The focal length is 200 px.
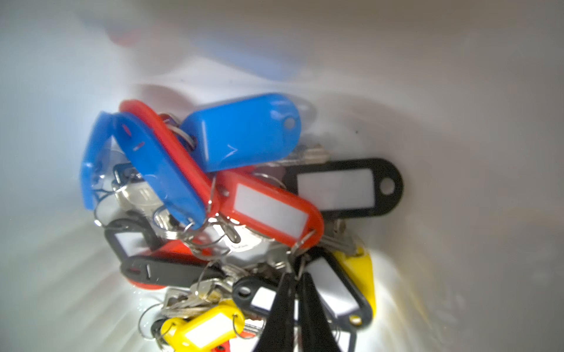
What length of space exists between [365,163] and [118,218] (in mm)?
115

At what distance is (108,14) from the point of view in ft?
0.232

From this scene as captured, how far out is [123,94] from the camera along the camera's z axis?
80mm

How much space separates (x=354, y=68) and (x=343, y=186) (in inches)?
1.66

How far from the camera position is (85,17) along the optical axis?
71 mm

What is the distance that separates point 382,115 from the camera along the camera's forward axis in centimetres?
7.5

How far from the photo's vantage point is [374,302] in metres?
0.096

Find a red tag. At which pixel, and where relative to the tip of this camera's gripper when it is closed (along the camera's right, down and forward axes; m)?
[268, 209], offset (-0.009, -0.036, -0.014)

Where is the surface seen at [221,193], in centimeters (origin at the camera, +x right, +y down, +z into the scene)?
(-2.7, 0.8, 8.0)

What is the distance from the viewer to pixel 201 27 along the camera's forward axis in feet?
0.229

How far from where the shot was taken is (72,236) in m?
0.084

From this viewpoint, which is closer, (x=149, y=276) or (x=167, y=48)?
(x=167, y=48)

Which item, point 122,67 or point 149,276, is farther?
point 149,276

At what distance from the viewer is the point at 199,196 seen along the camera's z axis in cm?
7.5

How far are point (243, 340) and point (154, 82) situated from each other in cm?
14.0

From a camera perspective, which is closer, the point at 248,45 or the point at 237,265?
the point at 248,45

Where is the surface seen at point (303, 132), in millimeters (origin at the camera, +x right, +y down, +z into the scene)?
(6, -15, 79)
